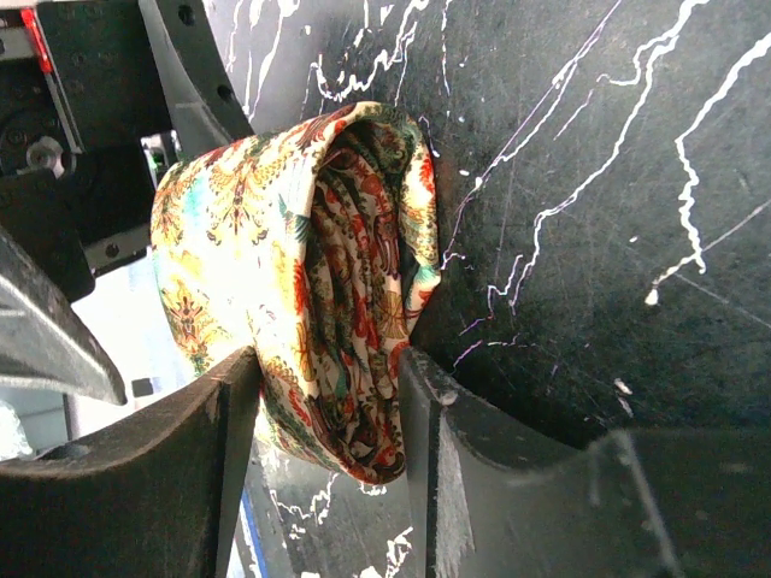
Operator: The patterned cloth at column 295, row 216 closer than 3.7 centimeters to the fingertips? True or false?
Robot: false
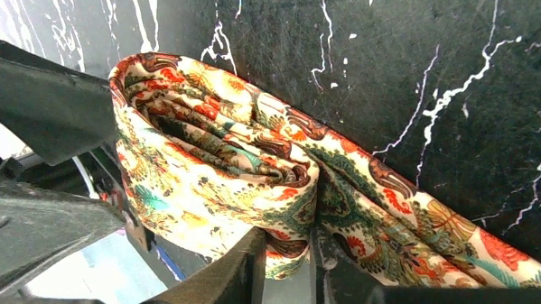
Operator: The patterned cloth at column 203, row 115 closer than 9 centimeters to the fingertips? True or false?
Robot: true
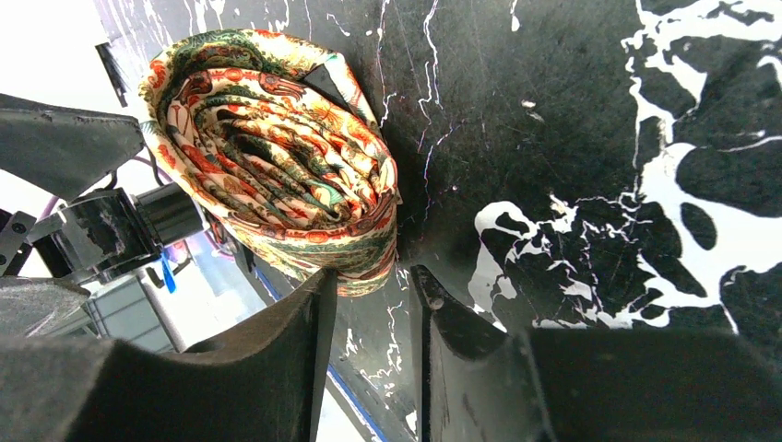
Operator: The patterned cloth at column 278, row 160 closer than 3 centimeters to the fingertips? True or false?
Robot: false
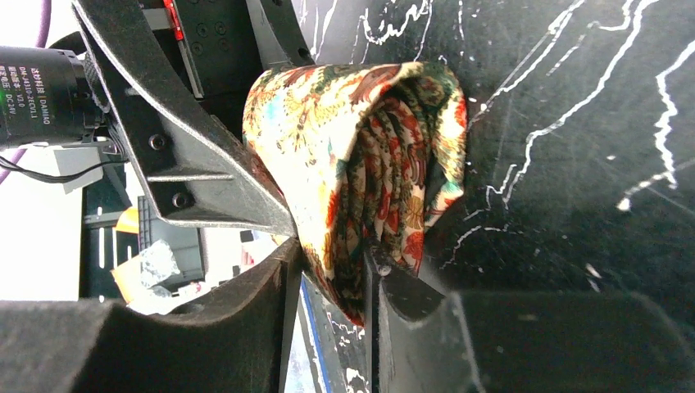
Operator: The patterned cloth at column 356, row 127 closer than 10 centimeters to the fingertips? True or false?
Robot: true
